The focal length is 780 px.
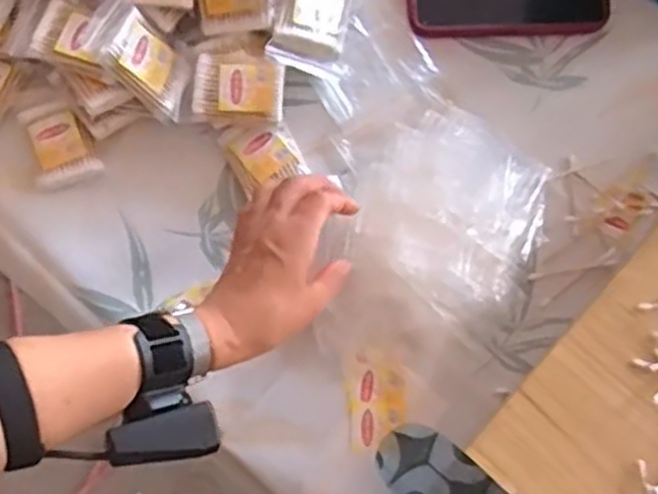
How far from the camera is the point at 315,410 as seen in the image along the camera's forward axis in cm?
62.2

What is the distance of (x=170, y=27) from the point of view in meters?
0.651

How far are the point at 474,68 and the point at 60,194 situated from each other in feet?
1.235

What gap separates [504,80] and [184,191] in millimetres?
298

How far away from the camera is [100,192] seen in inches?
25.66

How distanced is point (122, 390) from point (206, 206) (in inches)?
8.97

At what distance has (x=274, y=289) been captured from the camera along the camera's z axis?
1.746 feet

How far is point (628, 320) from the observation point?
59.2cm

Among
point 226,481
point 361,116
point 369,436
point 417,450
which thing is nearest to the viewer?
point 417,450

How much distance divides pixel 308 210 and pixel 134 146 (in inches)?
7.32

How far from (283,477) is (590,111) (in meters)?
0.412

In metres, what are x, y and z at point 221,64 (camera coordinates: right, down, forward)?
(-0.089, -0.150, 0.648)

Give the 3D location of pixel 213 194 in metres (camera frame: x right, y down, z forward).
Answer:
(-0.099, -0.044, 0.664)

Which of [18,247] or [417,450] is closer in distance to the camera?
[417,450]

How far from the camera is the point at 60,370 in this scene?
17.23 inches

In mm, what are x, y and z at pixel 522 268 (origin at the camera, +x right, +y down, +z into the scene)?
(159, 18, 658)

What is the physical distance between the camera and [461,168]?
0.654 meters

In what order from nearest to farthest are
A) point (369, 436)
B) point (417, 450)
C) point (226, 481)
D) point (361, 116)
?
point (417, 450) < point (369, 436) < point (361, 116) < point (226, 481)

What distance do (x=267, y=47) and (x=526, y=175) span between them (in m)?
0.241

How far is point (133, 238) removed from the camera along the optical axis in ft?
2.113

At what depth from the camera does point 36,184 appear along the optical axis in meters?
0.642

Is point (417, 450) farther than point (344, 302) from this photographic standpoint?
No

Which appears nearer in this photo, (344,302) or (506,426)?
(506,426)
